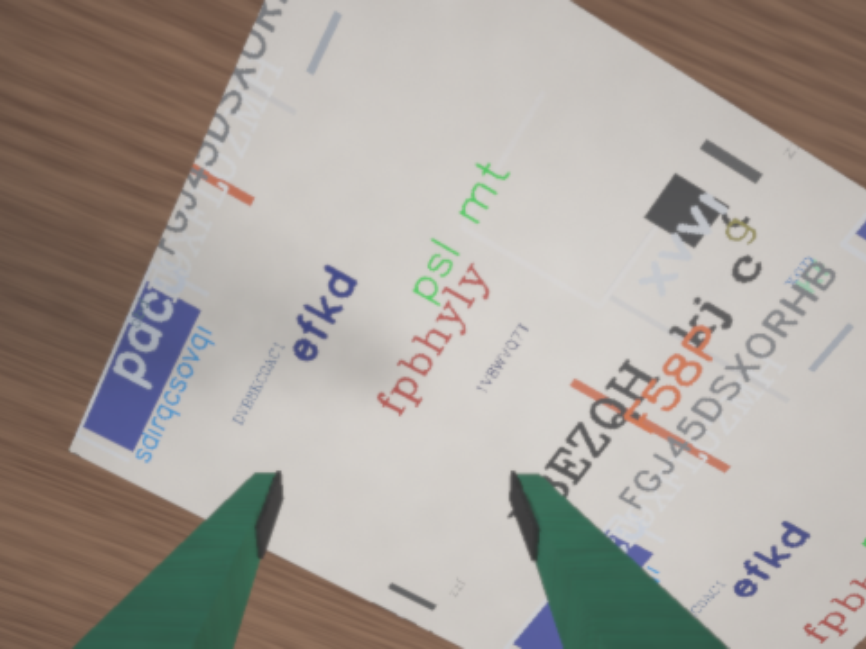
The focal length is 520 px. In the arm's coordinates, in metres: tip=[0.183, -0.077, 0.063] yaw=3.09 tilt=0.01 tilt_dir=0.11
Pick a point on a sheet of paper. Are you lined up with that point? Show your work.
Sheet of paper: pixel (542, 318)
Going straight down, the gripper lands at: (395, 409)
Error right in the picture ≈ 0.048 m
Error up in the picture ≈ 0.034 m
Picture right, in the arm's axes = (cos(yaw), sin(yaw)) = (cos(3.09), sin(3.09)) = (-0.999, 0.052)
Picture up, in the arm's axes = (-sin(yaw), cos(yaw)) = (-0.052, -0.999)
Move = error right * picture right + error up * picture up = 0.048 * (-0.999, 0.052) + 0.034 * (-0.052, -0.999) = (-0.050, -0.031) m
Target = tip + move = (0.183, -0.077) + (-0.050, -0.031) = (0.133, -0.108) m
Distance to move = sqrt((-0.050)^2 + (-0.031)^2) = 0.059 m
Lined up (within 0.02 m)? 0.059 >= 0.02, so no
